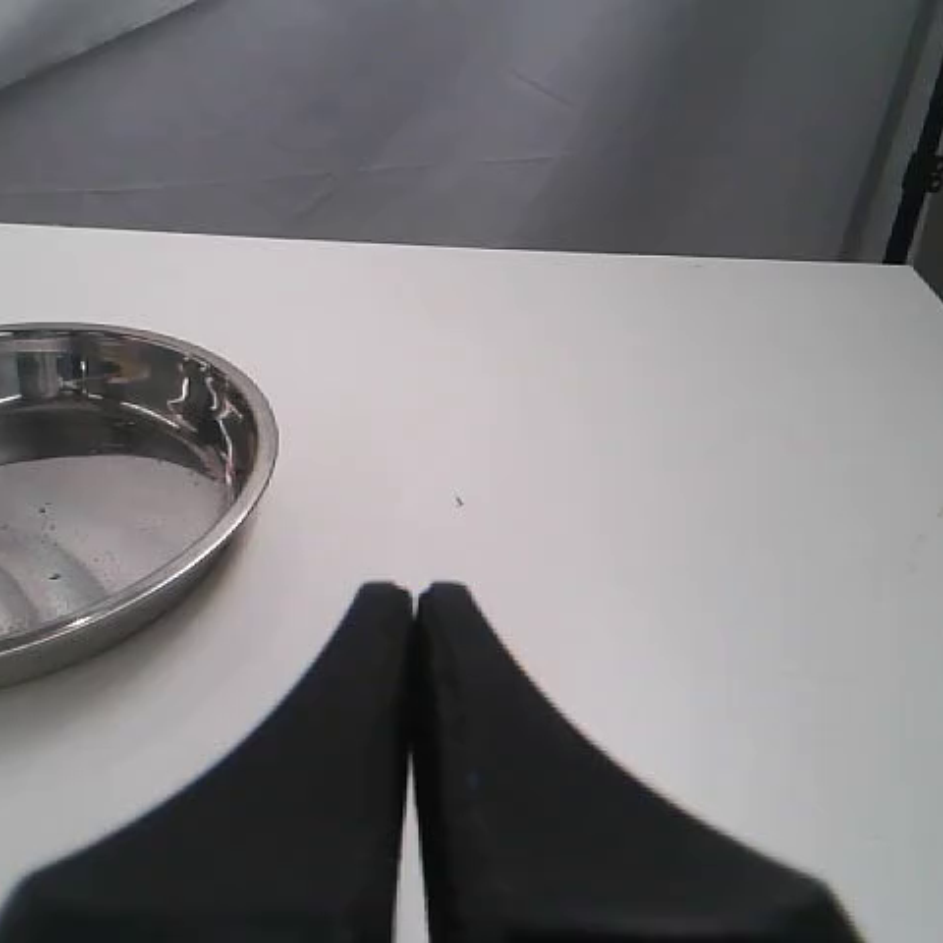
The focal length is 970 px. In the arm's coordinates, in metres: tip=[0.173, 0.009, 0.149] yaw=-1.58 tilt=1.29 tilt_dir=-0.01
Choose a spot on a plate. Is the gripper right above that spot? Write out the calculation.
Plate: pixel (254, 478)
Where the gripper would land: below the image
Offset right in the image ≈ -0.054 m
Offset up in the image ≈ 0.217 m
Image right, in the arm's axes = (cos(yaw), sin(yaw)) = (cos(-1.58), sin(-1.58)) = (-0.009, -1.000)
Image up, in the arm's axes = (-sin(yaw), cos(yaw)) = (1.000, -0.009)
Move = offset right × image right + offset up × image up = -0.054 × (-0.009, -1.000) + 0.217 × (1.000, -0.009) = (0.217, 0.052) m
Target = tip + move = (0.173, 0.009) + (0.217, 0.052) = (0.390, 0.061) m
Distance to move = √(0.217² + 0.052²) = 0.223 m
Lined up (within 0.02 m)? 0.223 ≥ 0.02, so no
